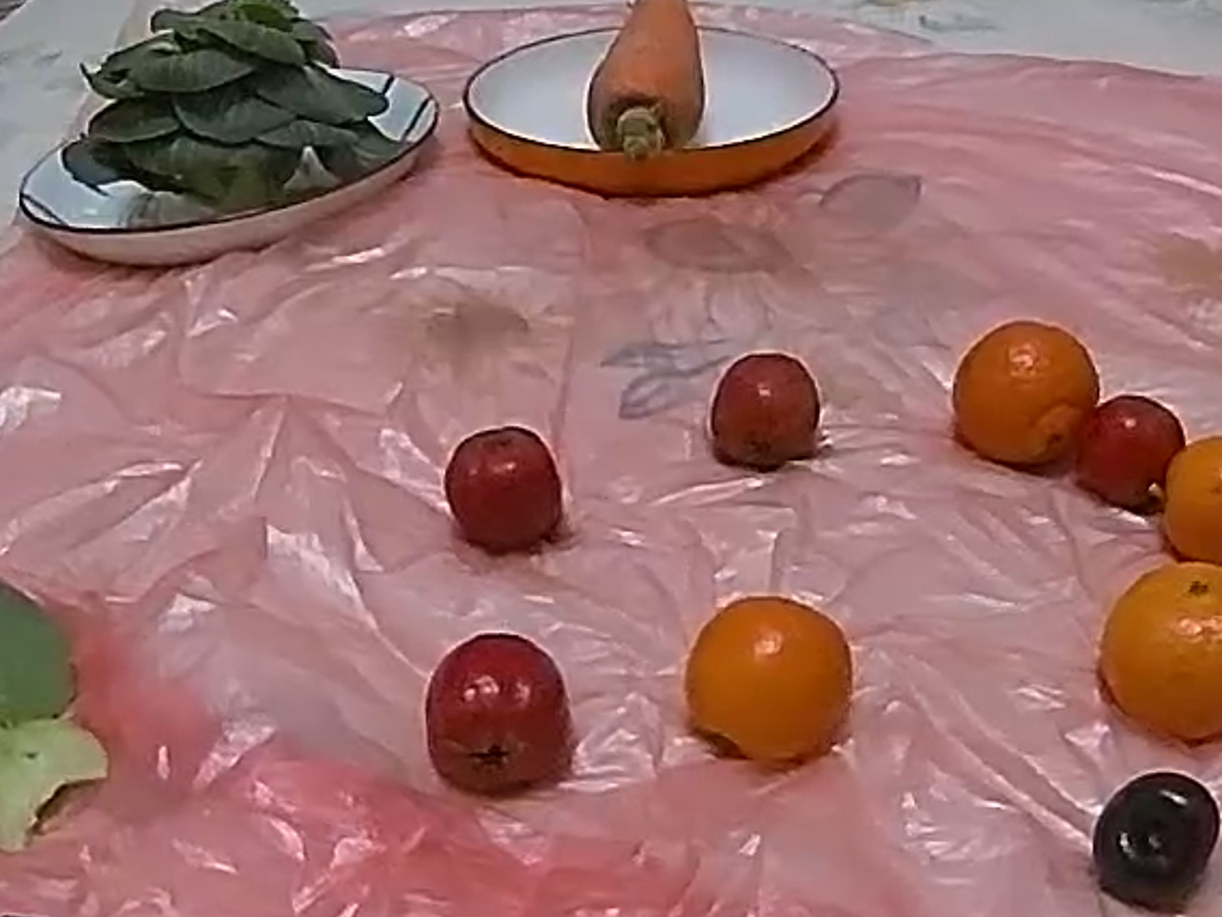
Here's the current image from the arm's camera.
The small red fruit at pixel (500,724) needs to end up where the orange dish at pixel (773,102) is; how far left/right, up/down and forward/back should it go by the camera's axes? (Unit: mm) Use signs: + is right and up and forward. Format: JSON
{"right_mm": 92, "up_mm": 246, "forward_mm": 298}
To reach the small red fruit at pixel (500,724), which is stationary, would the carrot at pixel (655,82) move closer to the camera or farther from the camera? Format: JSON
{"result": "closer"}
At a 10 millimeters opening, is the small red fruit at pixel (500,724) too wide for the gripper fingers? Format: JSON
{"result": true}
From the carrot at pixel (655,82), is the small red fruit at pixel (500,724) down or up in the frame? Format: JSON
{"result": "down"}
